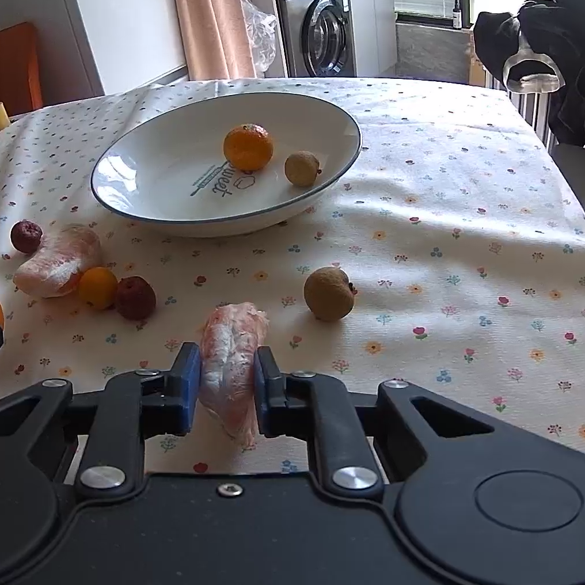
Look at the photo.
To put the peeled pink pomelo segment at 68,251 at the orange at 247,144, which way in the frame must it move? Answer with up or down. up
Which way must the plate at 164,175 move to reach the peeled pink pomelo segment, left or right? left
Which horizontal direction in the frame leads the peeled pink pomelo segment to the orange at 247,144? right
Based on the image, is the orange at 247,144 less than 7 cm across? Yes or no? Yes
